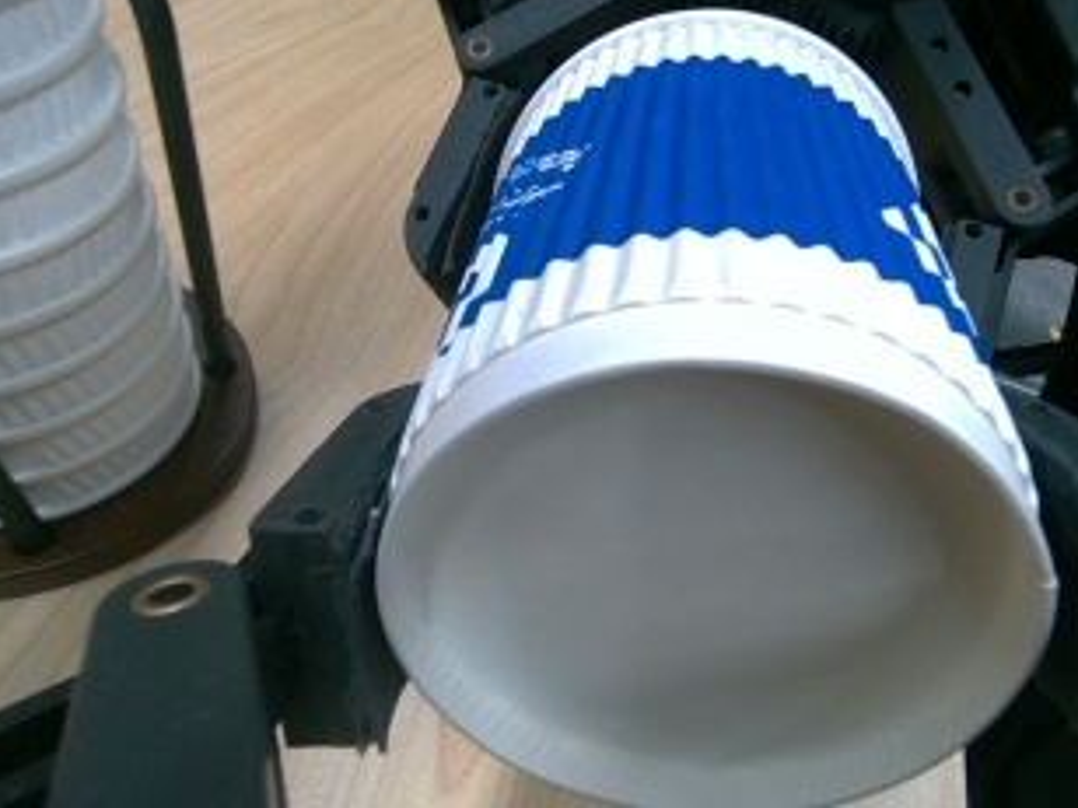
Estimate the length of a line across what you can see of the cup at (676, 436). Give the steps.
Actual size ~ 5.6 cm
Opposite edges: (379, 549), (971, 325)
Size in pixels = sqrt((971 - 379)**2 + (549 - 325)**2) = 633 px
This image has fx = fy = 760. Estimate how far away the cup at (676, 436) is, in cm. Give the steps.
Depth = focal length * actual size / size in pixels = 760 * 5.6 / 633 = 6.7 cm
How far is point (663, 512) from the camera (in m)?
0.07
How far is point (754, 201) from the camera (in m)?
0.07
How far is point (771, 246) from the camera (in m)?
0.06
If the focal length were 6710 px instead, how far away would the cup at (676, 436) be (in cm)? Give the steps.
Depth = focal length * actual size / size in pixels = 6710 * 5.6 / 633 = 59.4 cm
